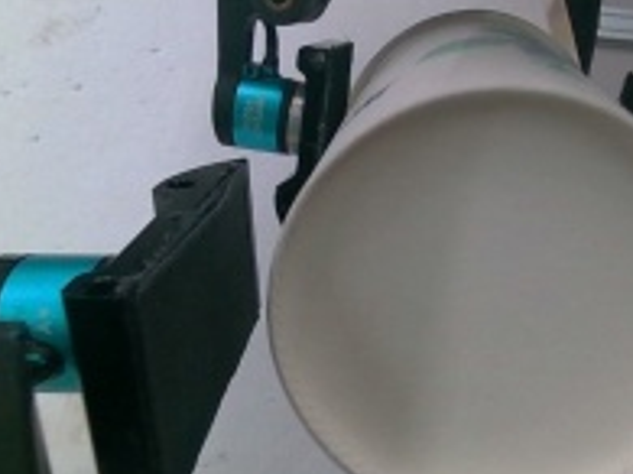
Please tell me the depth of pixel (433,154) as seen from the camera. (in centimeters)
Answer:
7.0 centimeters.
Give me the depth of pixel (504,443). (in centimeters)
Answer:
I'd say 7.8 centimeters.
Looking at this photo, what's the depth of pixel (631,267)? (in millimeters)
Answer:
It's roughly 69 millimeters from the lens.
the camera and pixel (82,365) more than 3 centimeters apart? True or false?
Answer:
true
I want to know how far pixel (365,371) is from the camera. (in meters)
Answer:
The depth is 0.077 meters.
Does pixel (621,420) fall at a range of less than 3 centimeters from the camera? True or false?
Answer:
false
